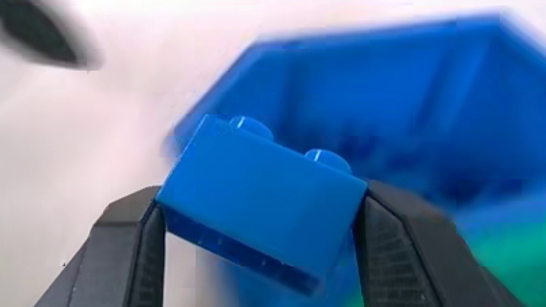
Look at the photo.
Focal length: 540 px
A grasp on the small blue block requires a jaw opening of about 2 cm.
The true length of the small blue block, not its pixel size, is 3 cm.
